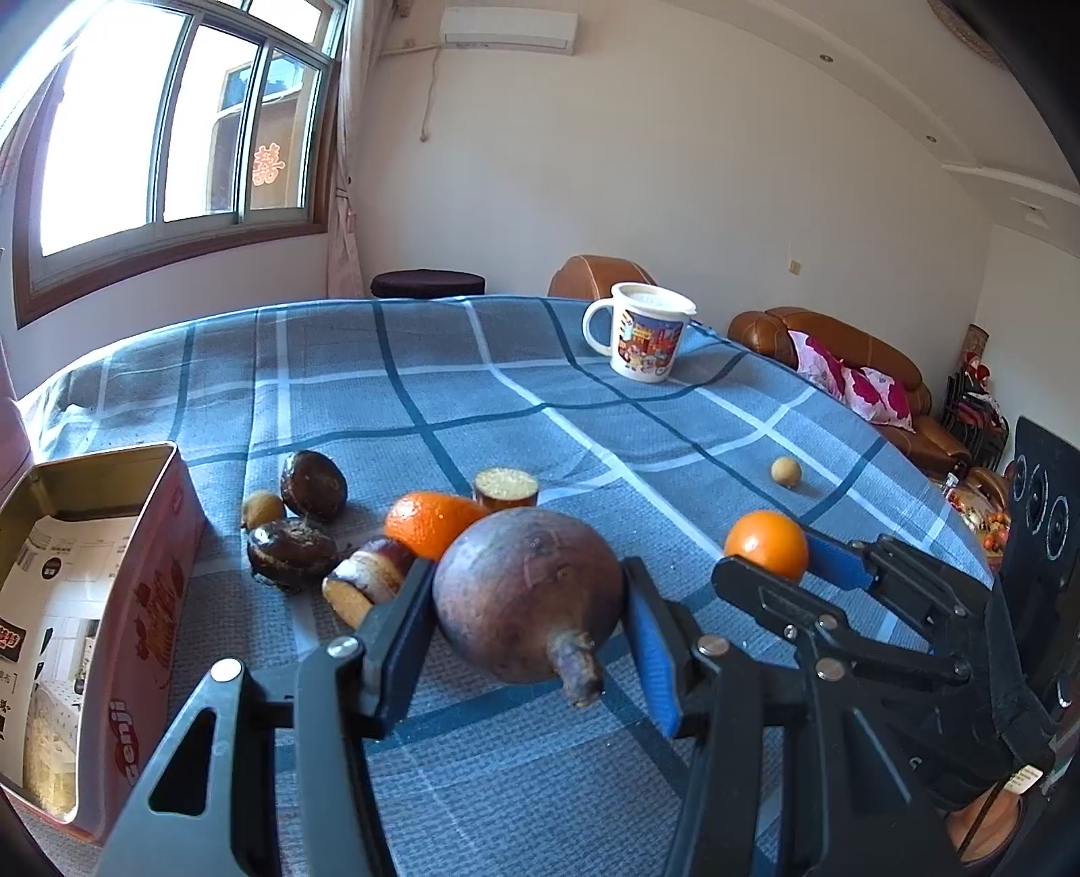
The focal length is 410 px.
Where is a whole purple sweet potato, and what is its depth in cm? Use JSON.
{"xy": [530, 583], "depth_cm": 8.9}
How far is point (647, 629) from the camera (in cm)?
8.7
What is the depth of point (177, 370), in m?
0.280
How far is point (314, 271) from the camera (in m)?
1.894
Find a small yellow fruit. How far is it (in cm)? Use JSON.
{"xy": [785, 470], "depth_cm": 29.9}
